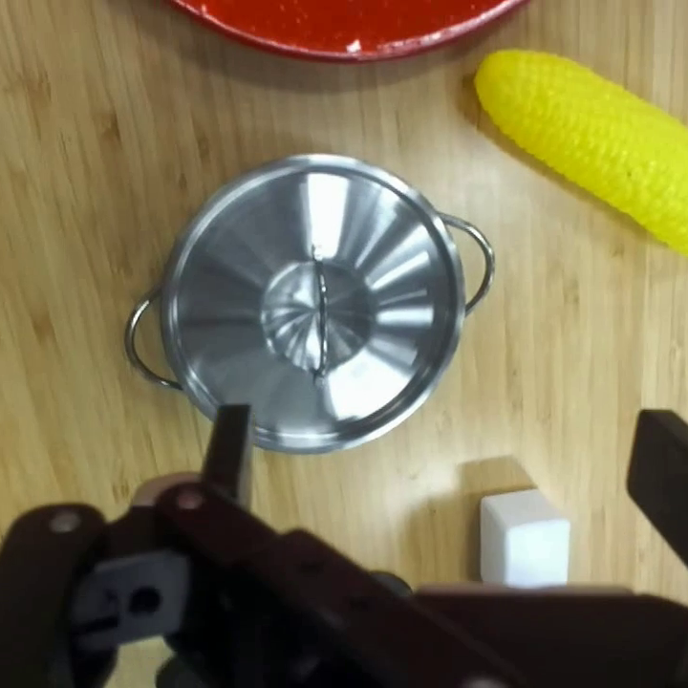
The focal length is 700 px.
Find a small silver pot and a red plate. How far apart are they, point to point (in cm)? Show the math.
Small silver pot: at (310, 294), depth ≈ 26.6 cm
Red plate: at (318, 30), depth ≈ 27.7 cm
Difference in the image plane ≈ 10.6 cm
Depth difference = 27.7 − 26.6 = 1.1 cm
Total distance = √(difference in the image plane² + depth difference²) = √(10.6² + 1.1²) = 10.7 cm
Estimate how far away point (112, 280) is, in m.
0.32
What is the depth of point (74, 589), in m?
0.09
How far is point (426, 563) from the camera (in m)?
0.39
